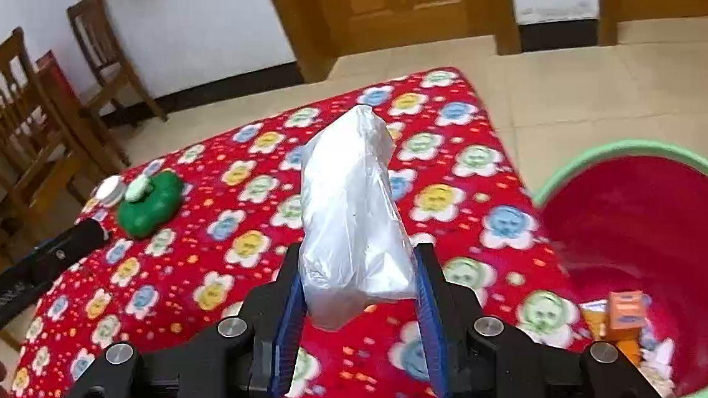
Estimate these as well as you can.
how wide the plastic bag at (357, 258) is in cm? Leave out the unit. 2.9
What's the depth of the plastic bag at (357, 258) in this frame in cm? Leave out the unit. 10.7
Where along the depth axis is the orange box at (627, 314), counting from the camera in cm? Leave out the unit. 33.6
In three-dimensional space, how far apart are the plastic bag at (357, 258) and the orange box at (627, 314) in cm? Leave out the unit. 40.8
